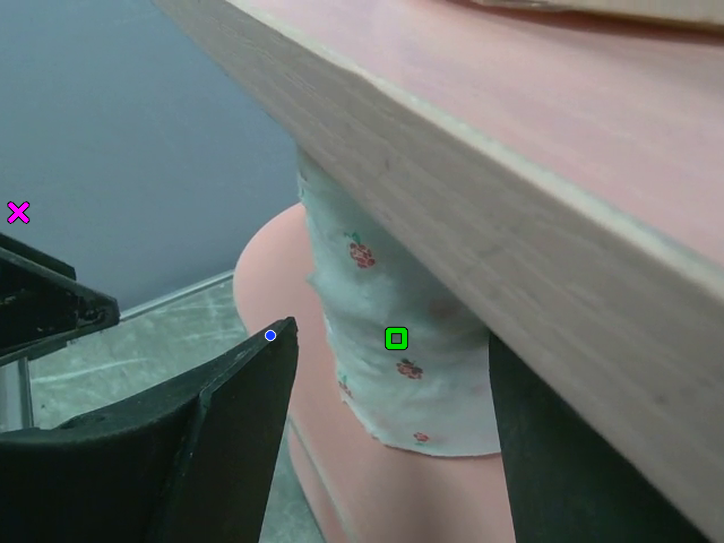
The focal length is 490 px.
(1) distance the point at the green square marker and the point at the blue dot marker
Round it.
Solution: about 4 cm
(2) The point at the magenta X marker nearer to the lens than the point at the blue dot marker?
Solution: no
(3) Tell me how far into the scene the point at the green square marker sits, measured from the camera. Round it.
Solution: about 15 cm
